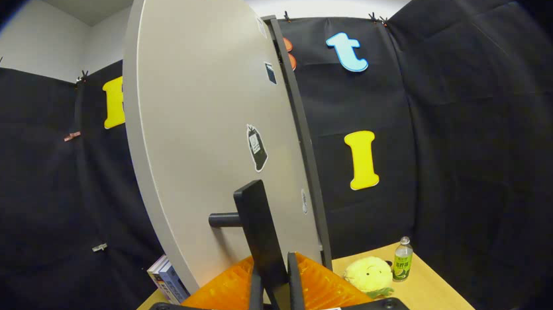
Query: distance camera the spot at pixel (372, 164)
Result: Approximately 92.8 centimetres.
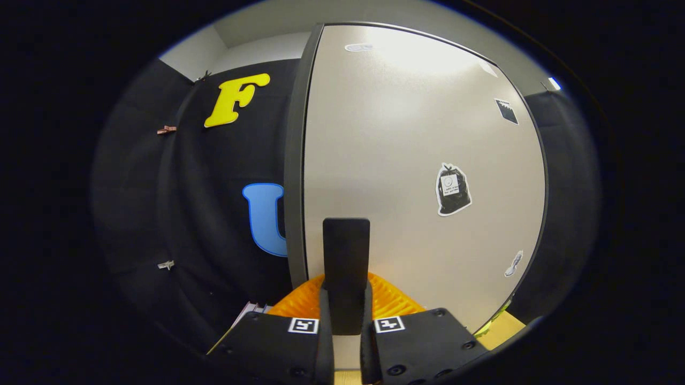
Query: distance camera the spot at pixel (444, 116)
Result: Approximately 13.5 centimetres.
